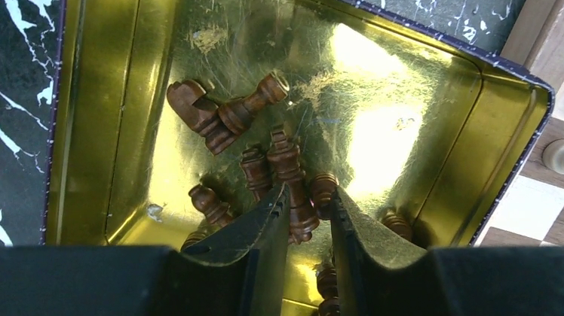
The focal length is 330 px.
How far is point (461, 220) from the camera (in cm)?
14.4
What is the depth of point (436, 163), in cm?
17.4
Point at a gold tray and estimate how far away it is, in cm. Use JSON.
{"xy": [414, 116], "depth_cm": 16.6}
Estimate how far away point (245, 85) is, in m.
0.16
